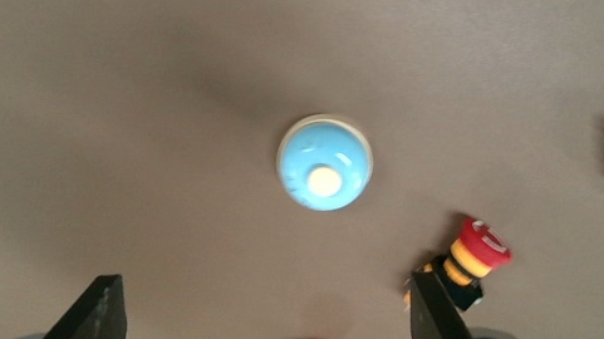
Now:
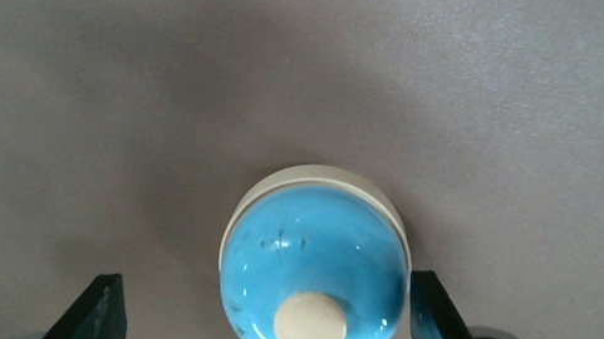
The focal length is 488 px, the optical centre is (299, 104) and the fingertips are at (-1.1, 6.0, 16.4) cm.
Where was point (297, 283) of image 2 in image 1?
[317, 163]
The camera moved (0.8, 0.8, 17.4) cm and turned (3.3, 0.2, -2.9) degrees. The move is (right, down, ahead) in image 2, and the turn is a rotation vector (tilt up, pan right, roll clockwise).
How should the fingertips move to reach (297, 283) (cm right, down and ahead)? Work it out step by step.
In image 1: (317, 163)
Lens distortion: small
Without the rotation = (317, 163) rotated by (-3.3, -0.2, 2.9) degrees = (312, 193)
Shift in y = 193 − 283 = -90 px
Pixels from centre = 193 − 104 = 89 px
Depth = (focal length × move down − pixels from centre × move ahead) / shift = (488 × 0.8 − 89 × 17.4) / (-90) = (390.4 − 1548.6) / (-90) = -1158.2 / (-90) = 12.9 cm
Right of the camera = (x − centre x) × depth / focal length = (297 − 299) × 12.9 / 488 = -0.1 cm
Down from the camera = (y − centre y) × depth / focal length = (283 − 104) × 12.9 / 488 = 4.7 cm
From the fingertips = (right, down, depth) − fingertips = (-0.1, 4.7, 12.9) − (-1.1, 6.0, 16.4) = (1.0, -1.3, -3.5) cm
Between the fingers? maybe
